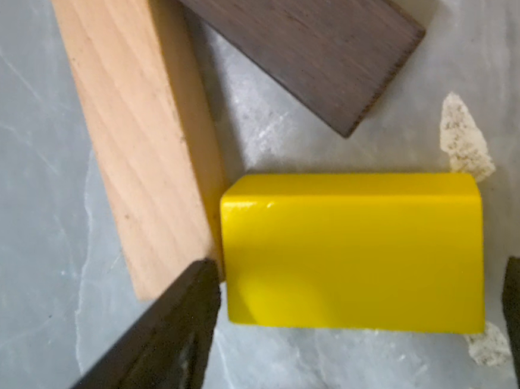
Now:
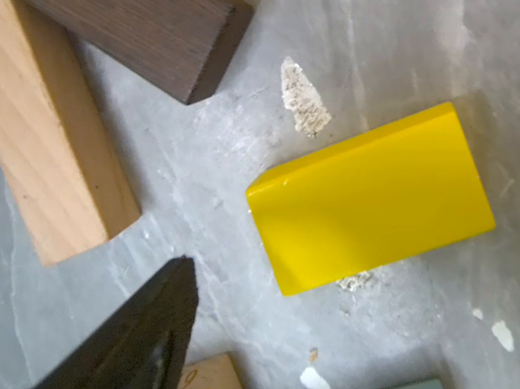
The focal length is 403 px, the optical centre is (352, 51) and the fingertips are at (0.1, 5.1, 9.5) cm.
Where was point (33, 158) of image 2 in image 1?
[145, 174]
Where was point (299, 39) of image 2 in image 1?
[471, 72]
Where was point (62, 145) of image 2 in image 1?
[182, 164]
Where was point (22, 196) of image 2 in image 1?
[123, 216]
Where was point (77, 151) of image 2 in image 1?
[198, 173]
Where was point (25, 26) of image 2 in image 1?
[154, 14]
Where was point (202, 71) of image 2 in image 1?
[371, 101]
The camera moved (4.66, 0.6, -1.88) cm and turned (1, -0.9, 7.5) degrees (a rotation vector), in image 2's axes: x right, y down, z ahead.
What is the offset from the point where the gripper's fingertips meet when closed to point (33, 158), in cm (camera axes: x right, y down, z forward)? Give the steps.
Same point in image 1: (145, 174)
Lens distortion: small
With the camera's turn undone = (145, 174) rotated by (-1, 0.9, -7.5) degrees = (170, 206)
Disparity in x = 170 - 33 = 137 px
Pixels from centre = 170 - 352 = -182 px
Depth = (focal length * move right - pixels from centre * move ahead) / disparity = (403 * 4.66 - (-182) * (-1.88)) / 137 = (1877.98 - 342.16) / 137 = 1535.82 / 137 = 11.2 cm
Right of the camera ≈ -8.9 cm
Down from the camera ≈ 2.8 cm
Offset = (right, down, depth) - fingertips = (-8.9, 2.8, 11.2) - (0.1, 5.1, 9.5) = (-9.0, -2.3, 1.7) cm
Between the fingers? no
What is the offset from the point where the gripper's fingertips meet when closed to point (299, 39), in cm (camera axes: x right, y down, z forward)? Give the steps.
Same point in image 1: (471, 72)
Lens distortion: small
With the camera's turn undone = (471, 72) rotated by (-1, 0.9, -7.5) degrees = (480, 63)
Disparity in x = 480 - 299 = 181 px
Pixels from centre = 480 - 352 = 128 px
Depth = (focal length * move right - pixels from centre * move ahead) / disparity = (403 * 4.66 - 128 * (-1.88)) / 181 = (1877.98 - (-240.64)) / 181 = 2118.62 / 181 = 11.7 cm
Right of the camera = (x - centre x) * depth / focal length = (299 - 352) * 11.7 / 403 = -1.5 cm
Down from the camera = (y - centre y) * depth / focal length = (39 - 51) * 11.7 / 403 = -0.3 cm
Offset = (right, down, depth) - fingertips = (-1.5, -0.3, 11.7) - (0.1, 5.1, 9.5) = (-1.6, -5.4, 2.2) cm
Between the fingers? no
